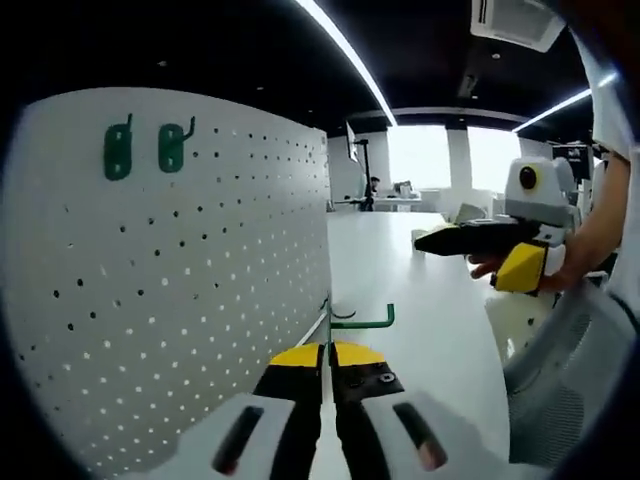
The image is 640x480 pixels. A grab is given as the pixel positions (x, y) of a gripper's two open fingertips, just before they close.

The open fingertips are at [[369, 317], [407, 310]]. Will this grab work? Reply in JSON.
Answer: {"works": false, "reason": "misses"}

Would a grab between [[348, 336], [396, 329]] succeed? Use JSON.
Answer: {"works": true}

